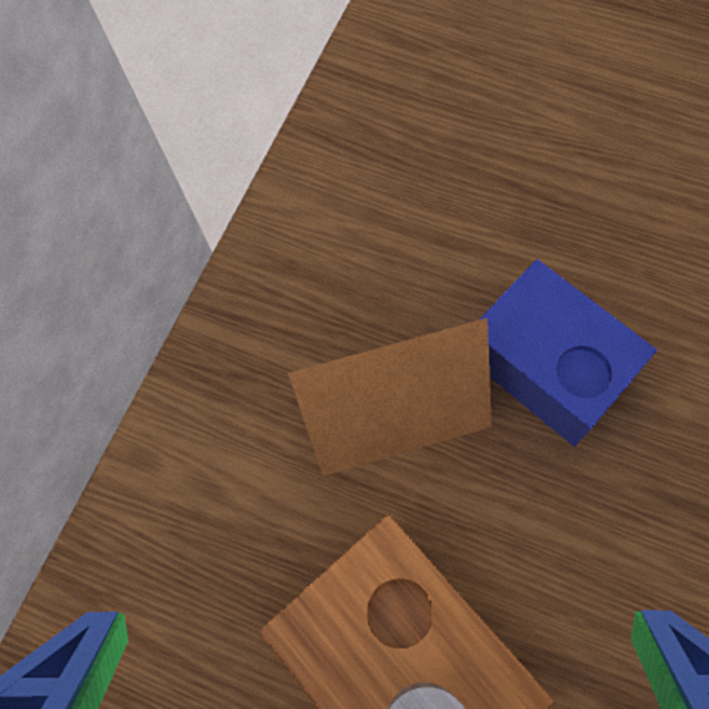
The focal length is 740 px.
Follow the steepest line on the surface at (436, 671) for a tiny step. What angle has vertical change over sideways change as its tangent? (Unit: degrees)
0

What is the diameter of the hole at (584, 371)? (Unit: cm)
2.4

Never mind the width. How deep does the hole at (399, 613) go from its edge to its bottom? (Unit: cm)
1.1

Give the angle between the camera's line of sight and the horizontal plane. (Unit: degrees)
69

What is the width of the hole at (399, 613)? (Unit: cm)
2.6

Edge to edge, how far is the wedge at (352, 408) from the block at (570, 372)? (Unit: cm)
0.4

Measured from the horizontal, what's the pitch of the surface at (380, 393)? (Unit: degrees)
67

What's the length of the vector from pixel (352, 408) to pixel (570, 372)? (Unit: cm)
9.6

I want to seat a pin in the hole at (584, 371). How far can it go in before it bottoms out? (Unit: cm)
0.5

